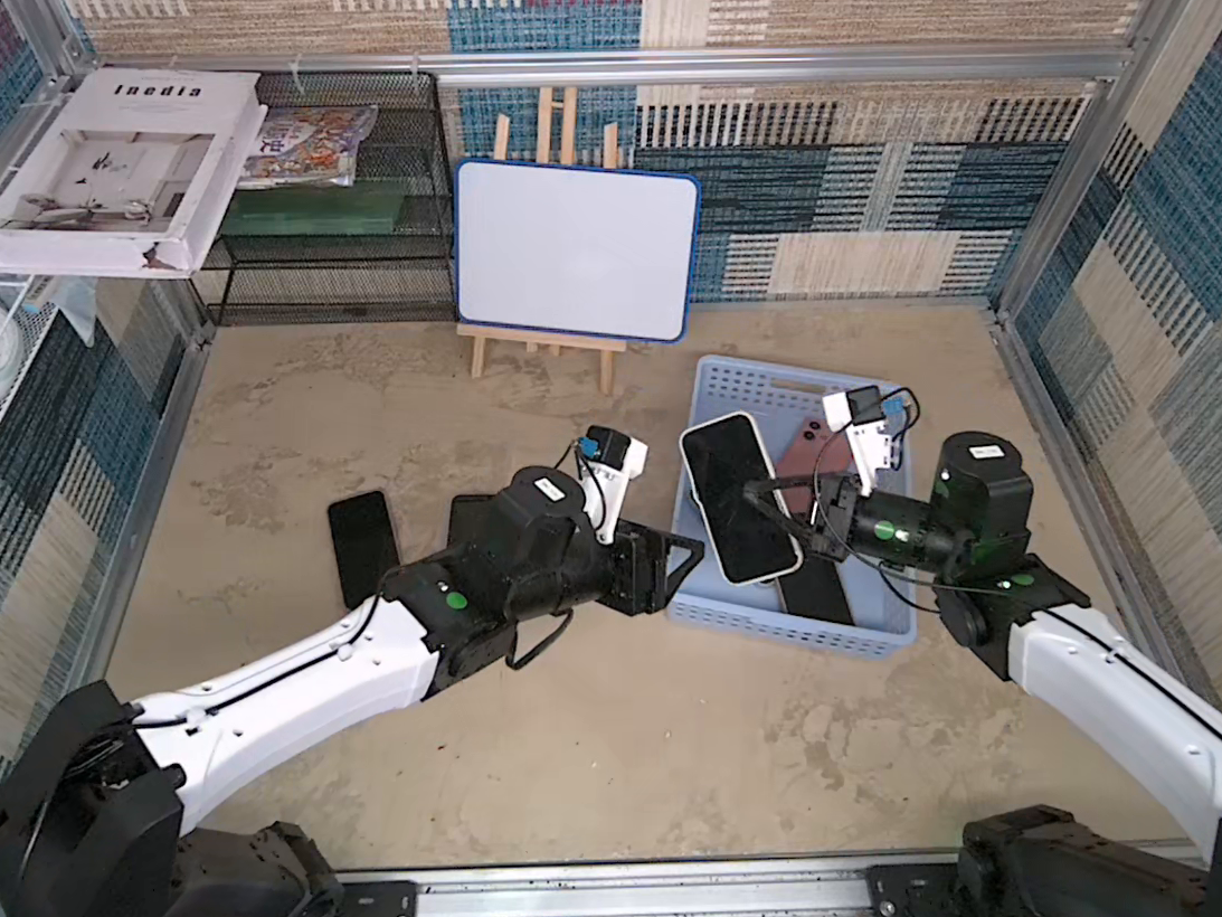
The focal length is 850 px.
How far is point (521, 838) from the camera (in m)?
0.796
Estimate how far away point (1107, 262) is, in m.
1.045
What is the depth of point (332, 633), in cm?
53.9
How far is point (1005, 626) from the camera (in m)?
0.598
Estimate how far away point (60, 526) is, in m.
0.933
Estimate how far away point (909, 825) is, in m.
0.802
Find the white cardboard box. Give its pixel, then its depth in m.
(136, 170), 0.766 m
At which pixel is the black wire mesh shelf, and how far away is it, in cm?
(377, 249), 117.0 cm
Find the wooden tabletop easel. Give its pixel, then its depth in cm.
(565, 100), 98.7 cm
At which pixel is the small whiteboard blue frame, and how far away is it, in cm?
(604, 230), 139.2 cm
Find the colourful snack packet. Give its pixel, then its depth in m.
(316, 147), 0.858 m
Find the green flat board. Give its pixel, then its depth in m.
(376, 208), 1.029 m
